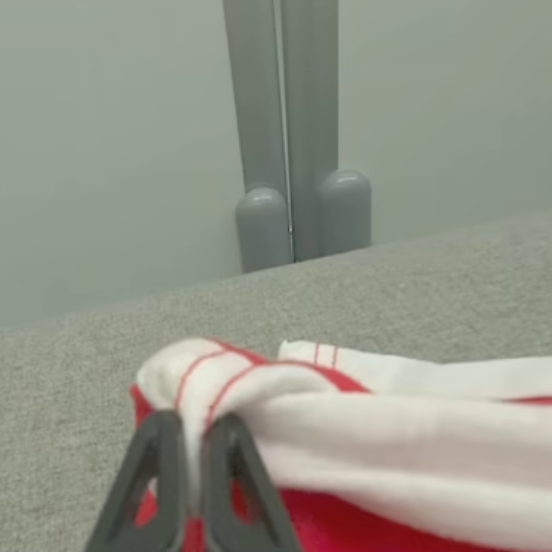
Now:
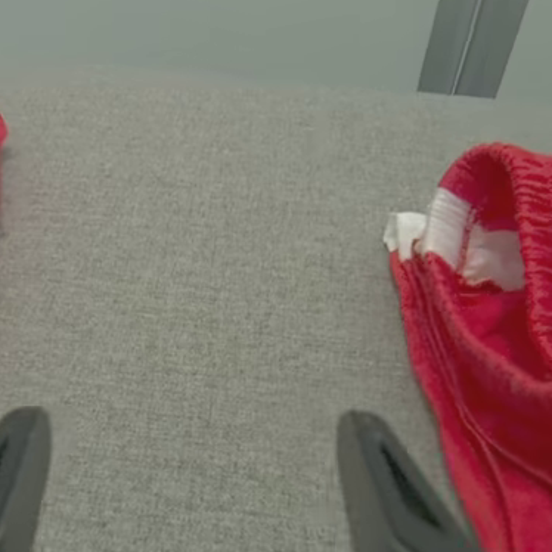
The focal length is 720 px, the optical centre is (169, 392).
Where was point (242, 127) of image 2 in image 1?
out of view
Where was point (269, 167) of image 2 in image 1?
out of view
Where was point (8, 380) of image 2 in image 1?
out of view
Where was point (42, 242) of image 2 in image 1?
out of view
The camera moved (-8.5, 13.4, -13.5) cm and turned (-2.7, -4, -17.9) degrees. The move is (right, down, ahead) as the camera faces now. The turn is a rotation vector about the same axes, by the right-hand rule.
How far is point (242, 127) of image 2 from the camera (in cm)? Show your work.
In image 1: out of view, so can't triangulate
Depth ≈ 31.2 cm
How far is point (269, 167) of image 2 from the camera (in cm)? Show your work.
In image 1: out of view, so can't triangulate
Depth ≈ 28.4 cm
